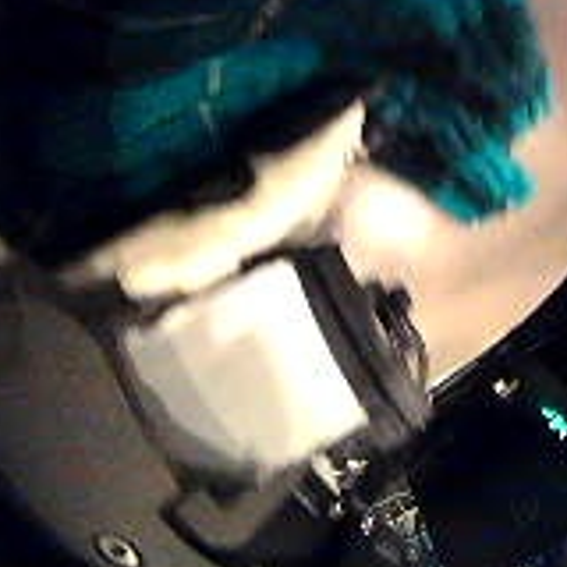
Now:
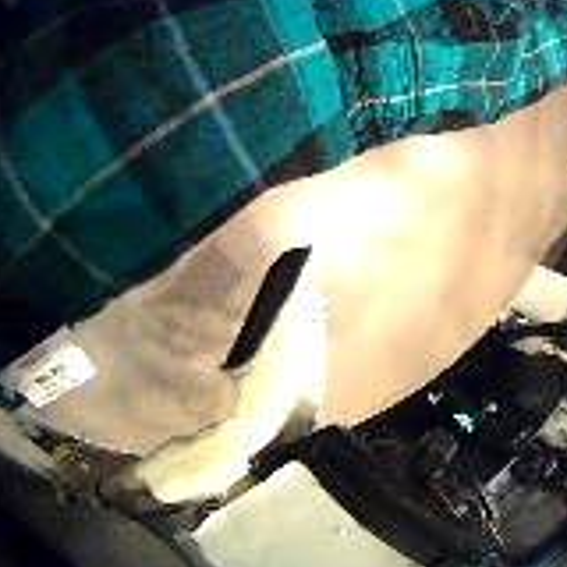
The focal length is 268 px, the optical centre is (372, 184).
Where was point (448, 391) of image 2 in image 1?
[530, 370]
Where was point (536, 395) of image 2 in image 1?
out of view
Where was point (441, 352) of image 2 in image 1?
[500, 289]
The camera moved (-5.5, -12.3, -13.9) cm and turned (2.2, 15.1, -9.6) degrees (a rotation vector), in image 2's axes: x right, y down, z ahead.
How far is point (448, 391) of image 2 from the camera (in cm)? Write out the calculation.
In image 1: (530, 370)
Lens distortion: too large to triangulate
Estimated depth ≈ 34.6 cm
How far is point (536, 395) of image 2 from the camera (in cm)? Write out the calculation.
In image 1: out of view, so can't triangulate
Estimated depth ≈ 32.3 cm
